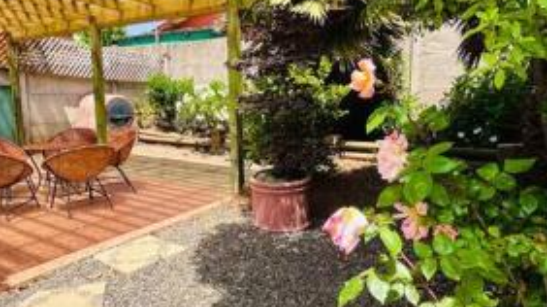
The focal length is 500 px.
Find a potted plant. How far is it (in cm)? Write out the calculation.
Position in the image: (288, 115)
Opposite edges: (288, 10), (288, 230)
Size in the image = 230 - 10 = 220 px
Actual size ≈ 207.4 cm
Distance from the camera = focal length * actual size / size in the image = 500 * 207.4 / 220 = 471.4 cm
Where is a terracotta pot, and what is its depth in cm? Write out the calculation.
Position in the image: (280, 203)
Opposite edges: (251, 193), (309, 214)
Size in the image = sqrt((309 - 251)^2 + (214 - 193)^2) = 62 px
Actual size ≈ 56.9 cm
Distance from the camera = focal length * actual size / size in the image = 500 * 56.9 / 62 = 458.9 cm
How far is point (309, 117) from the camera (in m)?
4.71
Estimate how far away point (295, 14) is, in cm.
478.4
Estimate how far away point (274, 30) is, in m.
4.78
